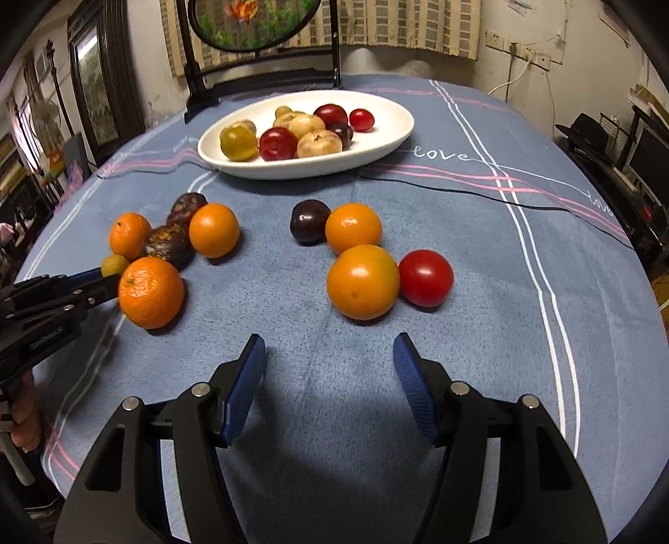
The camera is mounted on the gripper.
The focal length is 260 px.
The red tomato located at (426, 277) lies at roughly 127 millimetres from the camera.
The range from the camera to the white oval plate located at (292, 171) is 197 millimetres.
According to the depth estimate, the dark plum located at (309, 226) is 167 millimetres from the camera.
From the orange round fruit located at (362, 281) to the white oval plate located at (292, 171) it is 126 millimetres.
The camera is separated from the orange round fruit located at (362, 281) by 119 millimetres.
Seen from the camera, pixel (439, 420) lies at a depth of 64 millimetres.
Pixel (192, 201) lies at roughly 193 millimetres from the camera.
